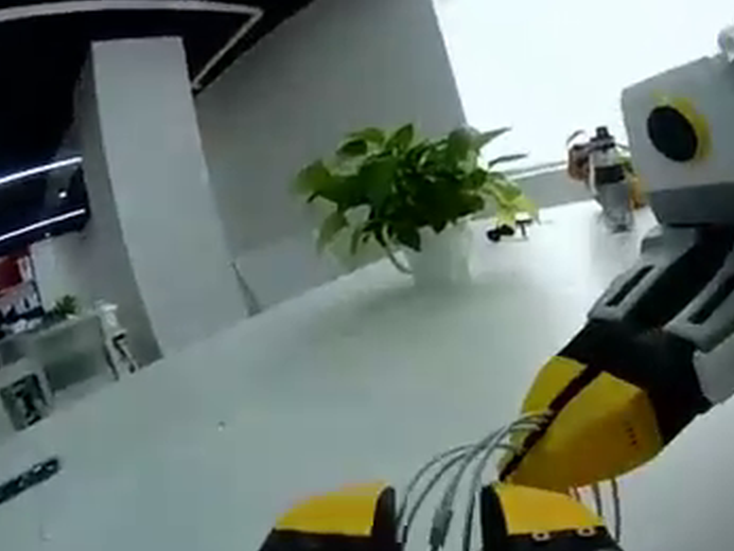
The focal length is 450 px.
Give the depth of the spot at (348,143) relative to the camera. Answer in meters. 0.917 m, roughly.
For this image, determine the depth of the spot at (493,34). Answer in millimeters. Looks like 2072 mm.
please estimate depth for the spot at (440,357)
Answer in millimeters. The spot at (440,357) sits about 525 mm away.
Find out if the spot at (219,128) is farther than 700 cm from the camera no
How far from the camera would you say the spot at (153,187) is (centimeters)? Roughly 251.4 cm.
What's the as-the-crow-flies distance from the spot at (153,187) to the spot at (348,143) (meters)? ~2.068 m
